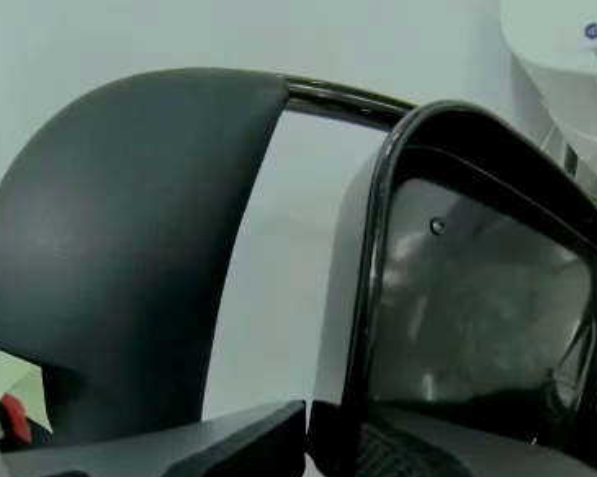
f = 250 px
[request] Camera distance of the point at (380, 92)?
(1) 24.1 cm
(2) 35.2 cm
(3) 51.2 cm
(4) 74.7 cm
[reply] (2)
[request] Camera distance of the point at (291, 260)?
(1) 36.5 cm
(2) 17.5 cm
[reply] (1)
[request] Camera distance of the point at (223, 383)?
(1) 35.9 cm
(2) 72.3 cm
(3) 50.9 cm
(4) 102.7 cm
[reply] (1)
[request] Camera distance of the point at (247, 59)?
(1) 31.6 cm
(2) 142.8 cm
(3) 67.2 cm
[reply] (1)
